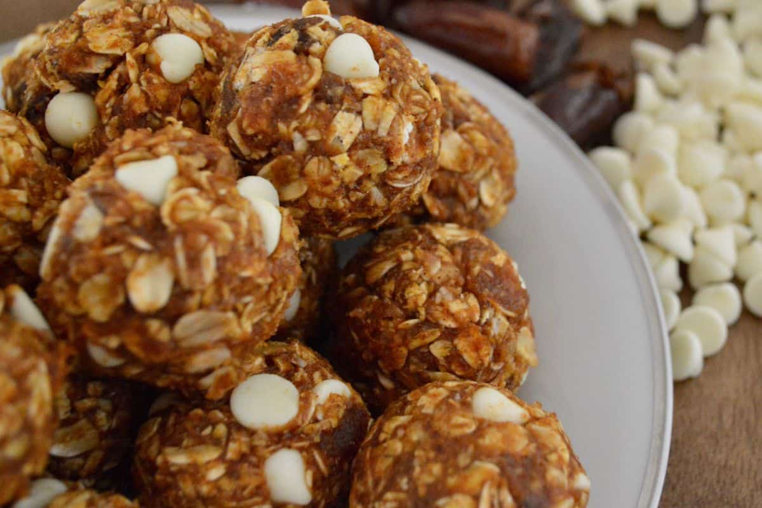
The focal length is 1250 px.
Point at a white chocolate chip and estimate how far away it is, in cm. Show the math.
Position in the image: (264, 401)
Edge pixels: (230, 405), (298, 397)
Span in pixels = √((298 - 230)² + (405 - 397)²) = 68 px
True span ≈ 1.0 cm
Distance = focal length × true span / span in pixels = 1250 × 1.0 / 68 = 18.4 cm
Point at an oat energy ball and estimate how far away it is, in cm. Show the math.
Position in the image: (165, 262)
Edge pixels: (73, 344), (239, 193)
Span in pixels = √((239 - 73)² + (344 - 193)²) = 224 px
True span ≈ 3.1 cm
Distance = focal length × true span / span in pixels = 1250 × 3.1 / 224 = 17.3 cm
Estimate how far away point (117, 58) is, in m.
0.205
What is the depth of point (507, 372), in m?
0.213
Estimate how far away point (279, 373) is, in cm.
19.6
